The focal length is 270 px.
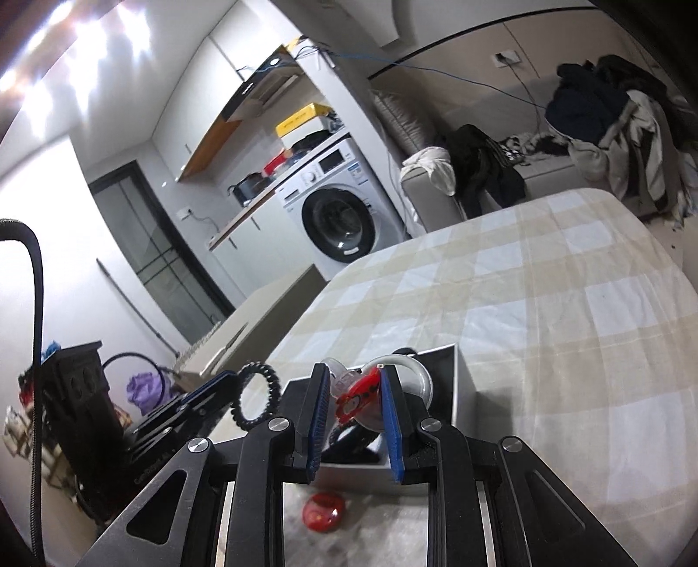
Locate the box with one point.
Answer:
(462, 393)

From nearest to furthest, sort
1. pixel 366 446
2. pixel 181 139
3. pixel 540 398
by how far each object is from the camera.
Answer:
pixel 540 398
pixel 366 446
pixel 181 139

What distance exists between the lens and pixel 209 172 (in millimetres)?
2486

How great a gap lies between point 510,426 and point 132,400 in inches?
60.04

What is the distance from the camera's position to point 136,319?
4.025ft

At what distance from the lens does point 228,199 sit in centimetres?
256.9

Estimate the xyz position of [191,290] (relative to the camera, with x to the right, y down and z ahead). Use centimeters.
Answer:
(-144.2, 4.2, 218.1)

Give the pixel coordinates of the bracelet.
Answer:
(257,395)

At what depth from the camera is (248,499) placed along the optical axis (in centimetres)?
4.5

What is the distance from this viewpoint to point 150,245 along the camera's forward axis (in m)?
1.926

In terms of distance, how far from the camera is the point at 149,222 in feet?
6.363

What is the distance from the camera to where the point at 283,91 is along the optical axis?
5.513 feet

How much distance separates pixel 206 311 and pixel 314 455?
255.4cm

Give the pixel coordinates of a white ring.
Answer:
(425, 382)

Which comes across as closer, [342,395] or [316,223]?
[342,395]

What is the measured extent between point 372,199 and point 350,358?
1.142 metres

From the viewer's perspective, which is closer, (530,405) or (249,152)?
(530,405)

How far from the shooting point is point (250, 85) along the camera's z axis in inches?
55.15

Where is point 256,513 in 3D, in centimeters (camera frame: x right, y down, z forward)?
(-2.2, 5.1, 4.2)

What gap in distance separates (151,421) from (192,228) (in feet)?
8.488
